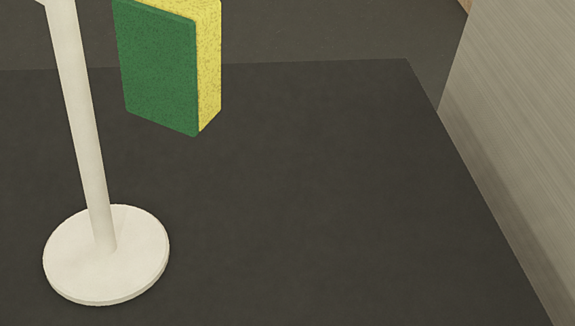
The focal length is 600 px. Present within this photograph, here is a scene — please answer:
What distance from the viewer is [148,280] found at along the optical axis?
0.626 m

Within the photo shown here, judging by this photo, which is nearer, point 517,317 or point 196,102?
point 196,102

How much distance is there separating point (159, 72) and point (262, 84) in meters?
0.520

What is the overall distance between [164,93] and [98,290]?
293mm

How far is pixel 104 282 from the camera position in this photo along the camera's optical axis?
0.619 metres

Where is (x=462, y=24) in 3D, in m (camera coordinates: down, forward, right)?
(-0.567, 2.470, 0.714)

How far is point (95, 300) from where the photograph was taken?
0.605 m

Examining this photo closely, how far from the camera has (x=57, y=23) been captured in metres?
0.450

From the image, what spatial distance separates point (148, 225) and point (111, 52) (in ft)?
5.174

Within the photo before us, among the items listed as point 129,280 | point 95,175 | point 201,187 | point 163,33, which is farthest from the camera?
point 201,187

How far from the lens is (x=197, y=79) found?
1.286 feet

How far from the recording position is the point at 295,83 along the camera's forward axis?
91.9 centimetres

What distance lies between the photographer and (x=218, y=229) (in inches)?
27.53

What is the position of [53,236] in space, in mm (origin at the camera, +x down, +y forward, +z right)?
(80, 655, -254)

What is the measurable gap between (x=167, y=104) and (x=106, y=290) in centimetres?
28.3

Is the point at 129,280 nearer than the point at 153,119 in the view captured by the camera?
No

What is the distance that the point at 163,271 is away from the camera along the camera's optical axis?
0.646 m
